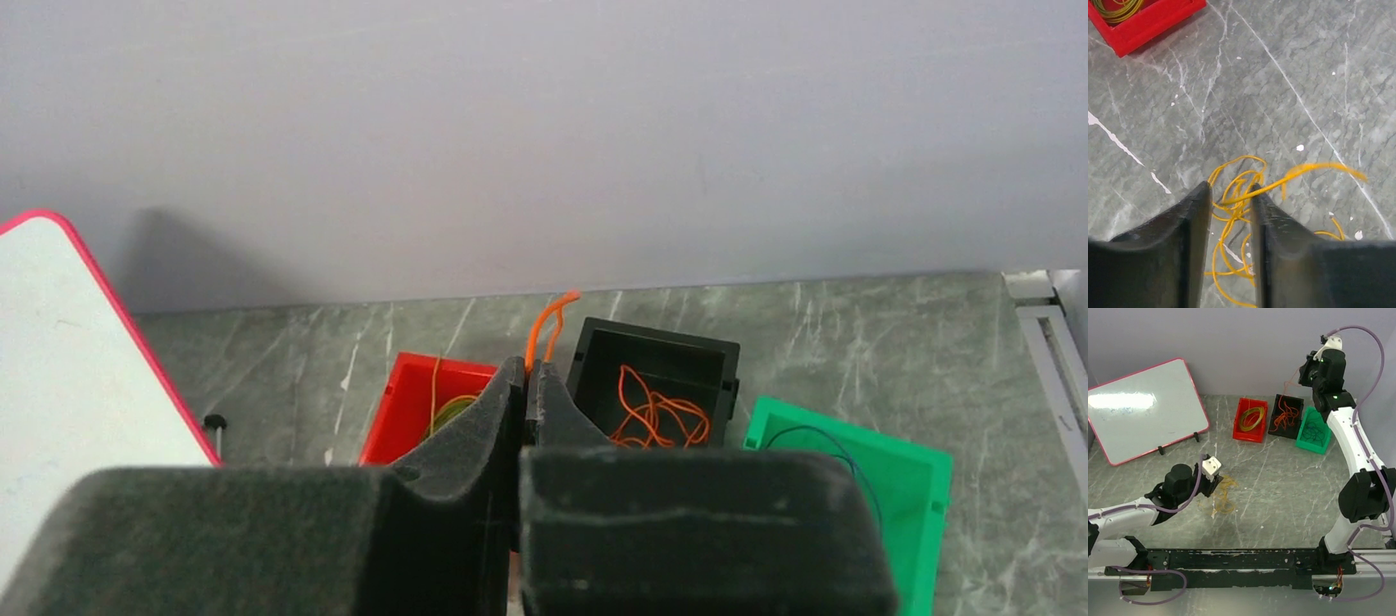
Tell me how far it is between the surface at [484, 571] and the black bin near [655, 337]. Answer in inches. Close to 14.8 in.
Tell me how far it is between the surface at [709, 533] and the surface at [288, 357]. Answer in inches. Close to 24.8 in.
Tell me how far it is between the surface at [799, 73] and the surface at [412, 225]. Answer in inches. Close to 12.5 in.
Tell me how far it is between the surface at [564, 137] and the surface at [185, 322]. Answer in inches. Close to 20.7 in.
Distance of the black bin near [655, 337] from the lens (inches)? Around 16.7 in.
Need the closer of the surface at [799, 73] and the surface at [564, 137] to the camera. The surface at [799, 73] is in front.
